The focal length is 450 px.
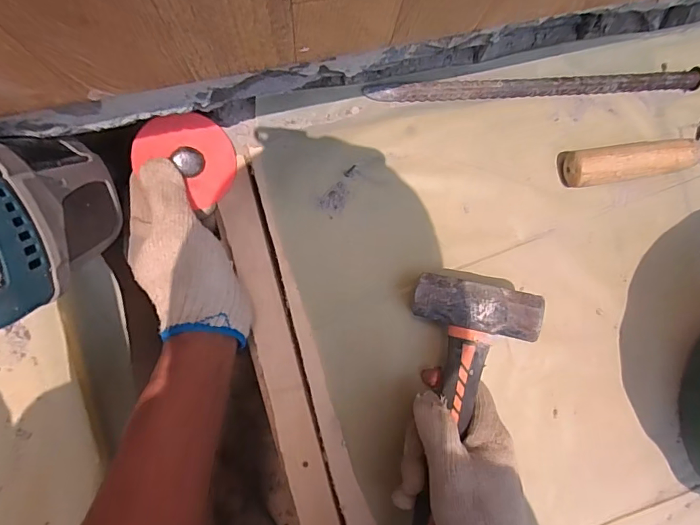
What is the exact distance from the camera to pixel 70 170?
0.948 feet

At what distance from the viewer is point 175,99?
0.28 metres

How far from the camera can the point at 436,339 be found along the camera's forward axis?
1.310 ft

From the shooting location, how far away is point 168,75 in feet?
0.74

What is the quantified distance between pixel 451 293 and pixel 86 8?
0.927 ft

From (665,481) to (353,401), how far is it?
30.8 centimetres

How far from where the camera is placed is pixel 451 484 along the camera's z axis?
0.32 m

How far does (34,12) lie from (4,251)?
0.11 meters

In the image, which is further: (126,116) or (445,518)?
(445,518)

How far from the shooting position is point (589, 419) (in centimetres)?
40.3

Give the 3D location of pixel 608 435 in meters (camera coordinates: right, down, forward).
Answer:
(0.242, 0.162, 0.406)

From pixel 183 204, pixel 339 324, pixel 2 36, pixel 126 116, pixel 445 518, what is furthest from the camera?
pixel 339 324

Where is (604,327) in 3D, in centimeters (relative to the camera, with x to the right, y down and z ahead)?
(24.1, 6.2, 41.0)

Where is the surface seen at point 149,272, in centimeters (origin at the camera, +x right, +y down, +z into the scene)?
(-14.7, 0.7, 35.0)

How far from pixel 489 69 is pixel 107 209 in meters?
0.35

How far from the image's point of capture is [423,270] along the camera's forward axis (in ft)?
1.31

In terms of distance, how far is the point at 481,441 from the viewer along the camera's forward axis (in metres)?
0.34

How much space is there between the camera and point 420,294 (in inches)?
14.41

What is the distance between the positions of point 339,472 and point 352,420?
4.5 cm

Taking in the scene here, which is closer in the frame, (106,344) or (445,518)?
(445,518)

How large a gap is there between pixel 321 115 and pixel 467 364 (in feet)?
0.81

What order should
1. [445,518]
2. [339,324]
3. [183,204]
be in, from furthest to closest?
[339,324], [183,204], [445,518]
